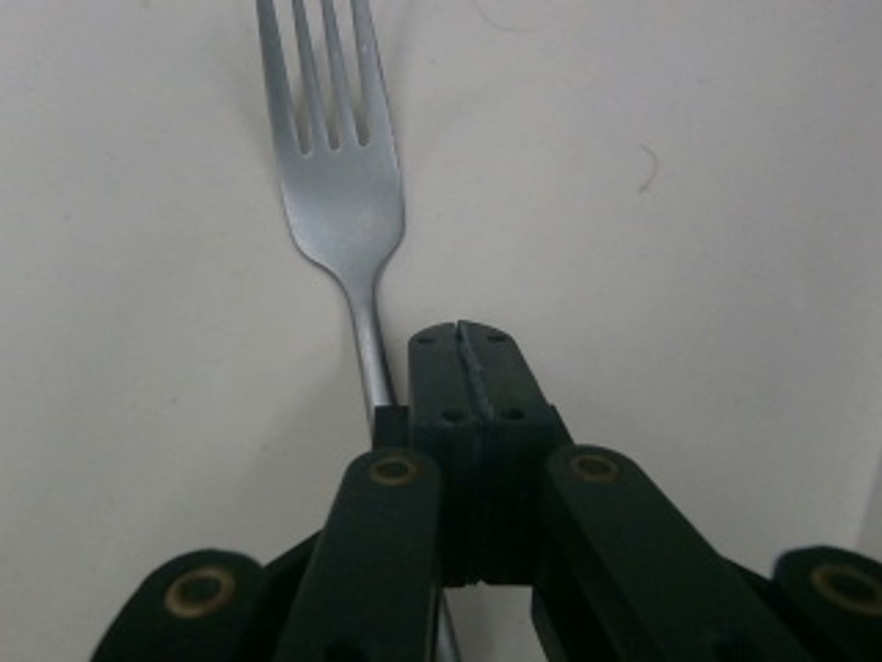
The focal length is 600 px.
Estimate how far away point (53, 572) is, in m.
0.10
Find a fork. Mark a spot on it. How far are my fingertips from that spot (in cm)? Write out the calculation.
Where the fingertips would meet: at (458, 371), depth ≈ 11.4 cm
Fork: at (334, 177), depth ≈ 12.2 cm
Ahead = object depth - fingertip depth = 12.2 - 11.4 = 0.8 cm
Right of the fingertips ≈ -2.4 cm
Down from the fingertips ≈ -3.9 cm
Straight-line distance = √(ahead² + right² + down²) = √(0.8² + (-2.4)² + (-3.9)²) = 4.6 cm
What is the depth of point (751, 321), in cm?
12.3
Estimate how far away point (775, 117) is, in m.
0.14
